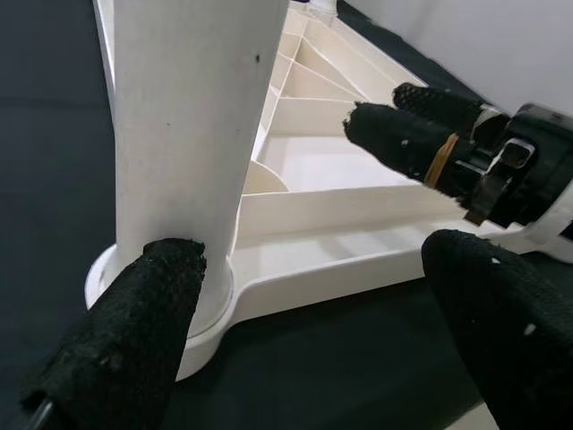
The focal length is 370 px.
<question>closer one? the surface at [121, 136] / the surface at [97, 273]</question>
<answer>surface at [121, 136]</answer>
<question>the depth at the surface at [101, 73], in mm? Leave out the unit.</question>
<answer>302</answer>
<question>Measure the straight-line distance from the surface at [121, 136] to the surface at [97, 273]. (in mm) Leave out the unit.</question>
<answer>79</answer>
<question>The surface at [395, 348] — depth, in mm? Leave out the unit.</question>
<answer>194</answer>
